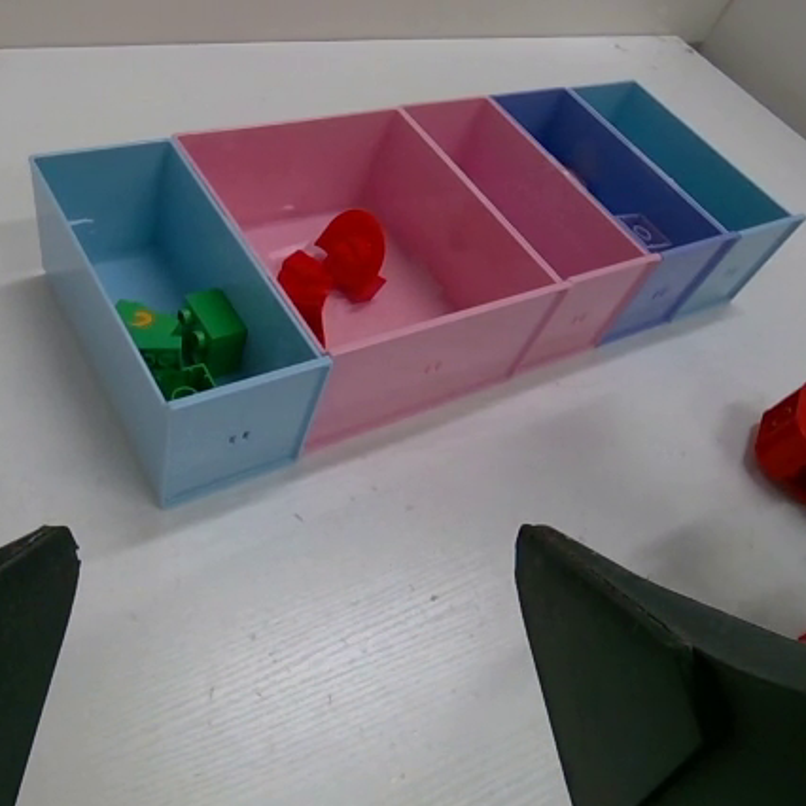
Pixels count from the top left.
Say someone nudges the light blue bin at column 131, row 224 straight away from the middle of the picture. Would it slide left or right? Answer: left
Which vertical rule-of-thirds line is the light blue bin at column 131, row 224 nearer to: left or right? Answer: left
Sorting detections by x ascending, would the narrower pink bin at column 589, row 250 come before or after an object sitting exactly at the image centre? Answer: after
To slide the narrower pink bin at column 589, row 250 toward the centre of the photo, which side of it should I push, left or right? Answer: right
